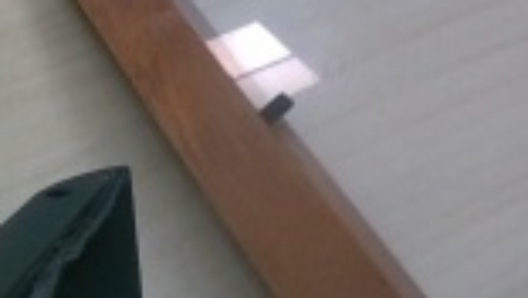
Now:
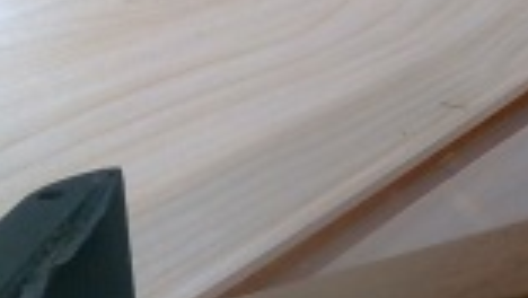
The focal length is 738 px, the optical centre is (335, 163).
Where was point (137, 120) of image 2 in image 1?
[491, 53]
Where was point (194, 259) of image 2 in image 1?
out of view
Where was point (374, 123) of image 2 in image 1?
out of view
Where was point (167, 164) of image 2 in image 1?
out of view
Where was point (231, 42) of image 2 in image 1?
out of view
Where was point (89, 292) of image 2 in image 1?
on the gripper
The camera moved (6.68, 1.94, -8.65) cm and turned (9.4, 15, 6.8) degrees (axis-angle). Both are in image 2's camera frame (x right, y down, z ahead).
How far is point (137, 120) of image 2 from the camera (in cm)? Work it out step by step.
Match in image 1: (491, 53)
Lens distortion: small
Without the rotation = (491, 53) rotated by (-9.4, -15, -6.8) degrees = (288, 170)
Parallax in x = 288 - 137 = 151 px
Pixels from centre = 288 - 335 = -47 px
Depth = (focal length * move right - pixels from centre * move ahead) / parallax = (738 * 6.68 - (-47) * (-8.65)) / 151 = (4929.84 - 406.55) / 151 = 4523.29 / 151 = 30.0 cm
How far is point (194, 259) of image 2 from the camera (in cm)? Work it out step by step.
Match in image 1: out of view, so can't triangulate
Depth: about 26.1 cm
